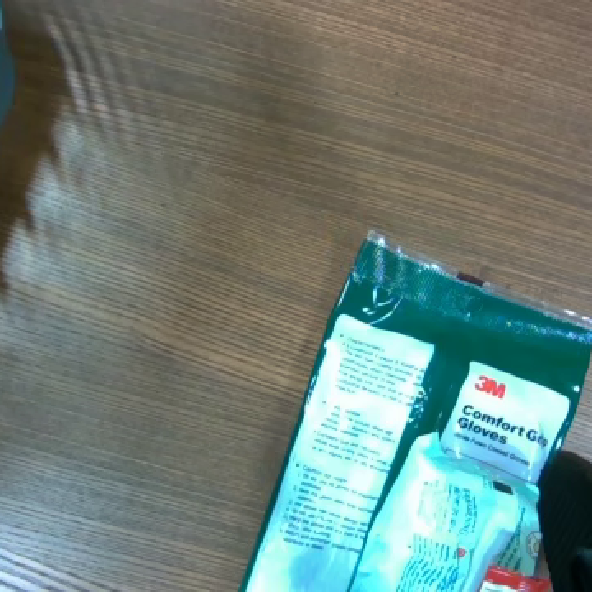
required lateral move for the green glove package at (x=453, y=360):
right
the green glove package at (x=453, y=360) distance along gripper axis:
161 millimeters
